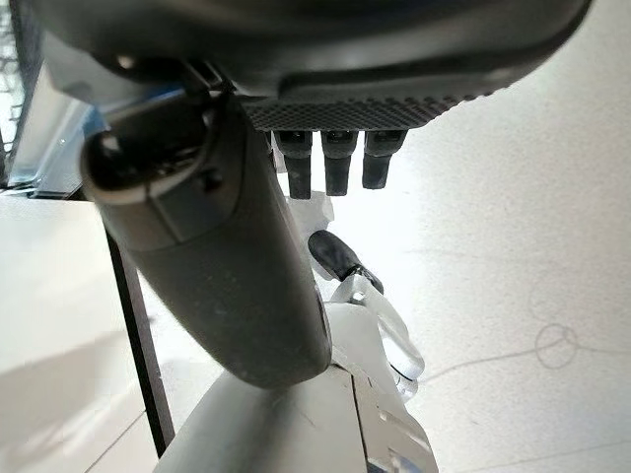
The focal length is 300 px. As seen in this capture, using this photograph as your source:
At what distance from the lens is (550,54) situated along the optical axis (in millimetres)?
52

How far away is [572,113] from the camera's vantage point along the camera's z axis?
0.608 meters

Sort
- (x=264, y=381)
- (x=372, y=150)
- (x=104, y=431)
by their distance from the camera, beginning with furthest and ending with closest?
(x=104, y=431)
(x=372, y=150)
(x=264, y=381)

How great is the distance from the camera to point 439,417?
0.676 m

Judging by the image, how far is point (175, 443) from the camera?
0.127 meters

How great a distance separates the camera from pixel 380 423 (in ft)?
0.483

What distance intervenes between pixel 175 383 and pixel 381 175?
29.61 inches

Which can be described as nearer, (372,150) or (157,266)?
(157,266)

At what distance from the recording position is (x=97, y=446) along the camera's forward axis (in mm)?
528

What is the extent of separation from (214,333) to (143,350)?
0.768 metres

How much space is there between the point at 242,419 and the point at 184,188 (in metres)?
0.105

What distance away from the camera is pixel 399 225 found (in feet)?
2.098

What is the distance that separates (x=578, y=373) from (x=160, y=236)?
90.0 cm

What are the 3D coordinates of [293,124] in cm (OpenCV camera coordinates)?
(-0.6, -3.6, 8.7)

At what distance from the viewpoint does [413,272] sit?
0.646 meters

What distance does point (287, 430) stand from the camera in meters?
0.116

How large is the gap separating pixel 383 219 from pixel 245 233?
606mm

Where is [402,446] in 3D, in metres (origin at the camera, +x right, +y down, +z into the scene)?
(0.040, 0.092, 0.138)

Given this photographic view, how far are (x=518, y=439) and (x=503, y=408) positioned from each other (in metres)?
0.086

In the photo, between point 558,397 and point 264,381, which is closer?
point 264,381

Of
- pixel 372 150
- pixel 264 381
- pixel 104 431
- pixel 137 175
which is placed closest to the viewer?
pixel 137 175

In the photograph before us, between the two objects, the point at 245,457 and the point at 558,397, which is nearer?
the point at 245,457

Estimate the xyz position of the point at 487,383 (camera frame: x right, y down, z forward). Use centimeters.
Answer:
(38.2, 30.3, 66.4)
